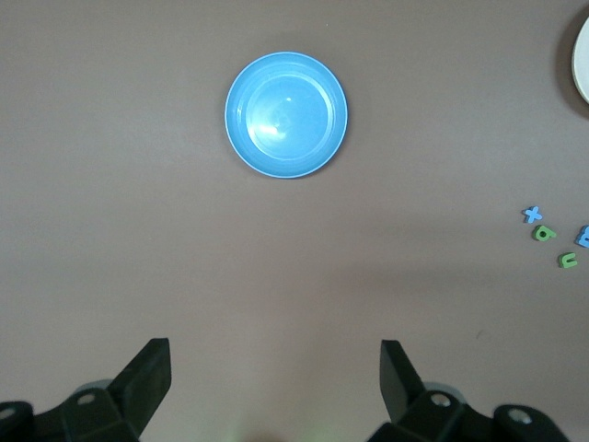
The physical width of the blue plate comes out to 19.9 cm.
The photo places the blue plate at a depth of 59.3 cm.
